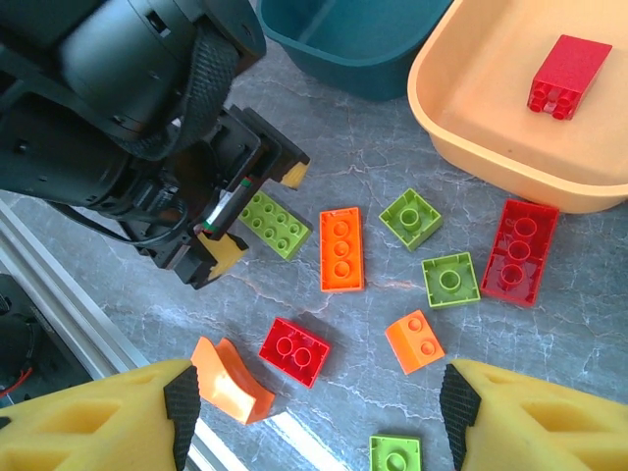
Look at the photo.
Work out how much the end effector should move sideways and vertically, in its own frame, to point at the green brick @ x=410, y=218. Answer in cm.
6.7 to the right / 4.0 down
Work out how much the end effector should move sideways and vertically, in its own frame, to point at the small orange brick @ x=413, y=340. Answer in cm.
6.0 to the right / 9.4 down
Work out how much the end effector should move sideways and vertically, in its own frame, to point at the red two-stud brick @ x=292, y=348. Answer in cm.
1.8 to the left / 12.2 down
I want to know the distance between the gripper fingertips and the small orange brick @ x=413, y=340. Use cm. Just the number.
16.3
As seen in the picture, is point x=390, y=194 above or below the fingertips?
above
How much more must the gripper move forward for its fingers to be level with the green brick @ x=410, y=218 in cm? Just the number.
18.6
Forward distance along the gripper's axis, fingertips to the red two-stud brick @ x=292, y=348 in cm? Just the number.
14.2
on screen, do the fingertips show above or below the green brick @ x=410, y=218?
below
